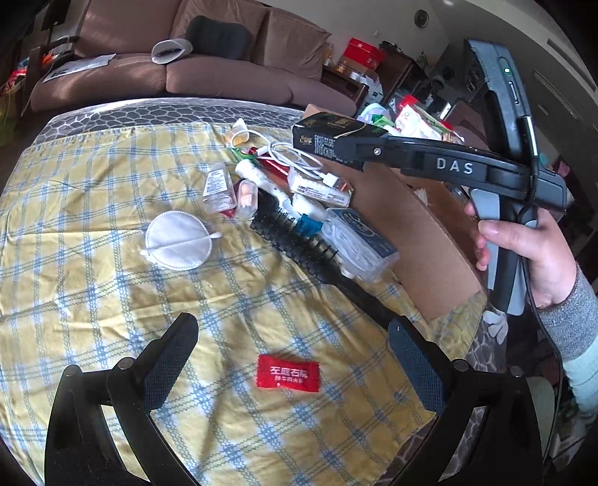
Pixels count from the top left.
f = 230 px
Can you estimate how far the surface at [442, 286] is from the surface at [303, 312]? I need it in metres. Tell me briefly.
Answer: About 0.168 metres, straight-line.
How far apart, point to point, are the surface at [247, 68] and the surface at [203, 380]? I need it in metres. Tell me briefly.
Answer: Best guess: 1.239 metres.
I'm wondering how far the surface at [178, 303] is from the surface at [275, 147]. I need it in metres. Answer in a sentence.
Answer: I get 0.249 metres.
Which is nearer in depth, the surface at [275, 147] or the surface at [203, 380]? Answer in a sentence.
Answer: The surface at [203, 380] sits closer.
Range to the surface at [178, 303]? I need it in metres. Answer in a sentence.
Answer: The surface at [178, 303] sits about 0.148 metres away.
Which is nearer to us in this shot, the surface at [262, 415] or the surface at [442, 286]? Answer in a sentence.
Answer: The surface at [262, 415] sits closer.
Can you tell me whether the surface at [247, 68] or the surface at [303, 312] is closer to the camera? Tell me briefly.
Answer: Should be the surface at [303, 312].
